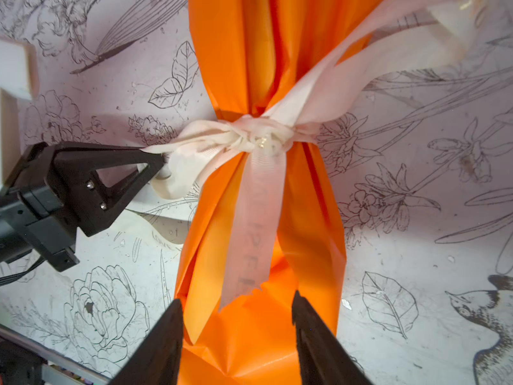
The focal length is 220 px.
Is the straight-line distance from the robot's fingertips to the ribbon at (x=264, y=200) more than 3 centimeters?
Yes
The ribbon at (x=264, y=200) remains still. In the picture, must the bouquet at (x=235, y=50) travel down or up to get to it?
Down
